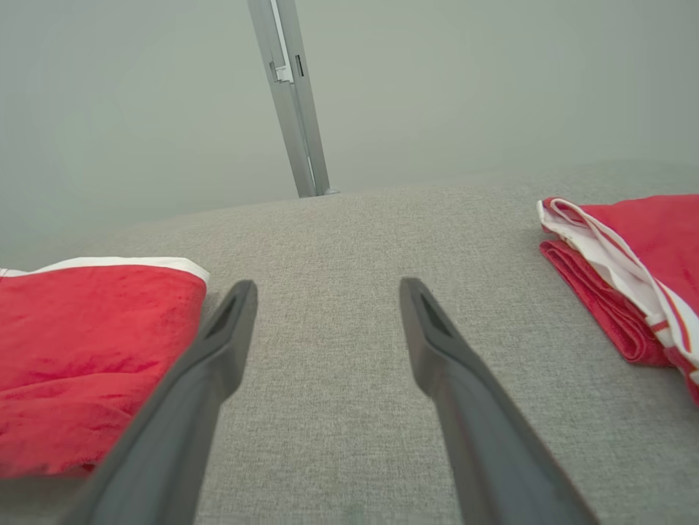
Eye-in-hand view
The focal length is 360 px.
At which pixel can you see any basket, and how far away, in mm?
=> I can't see the basket here.
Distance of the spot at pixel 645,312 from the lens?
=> Around 196 mm
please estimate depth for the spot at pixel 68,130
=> Around 661 mm
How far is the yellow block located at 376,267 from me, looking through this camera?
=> I can't tell, because I don't see any yellow block.
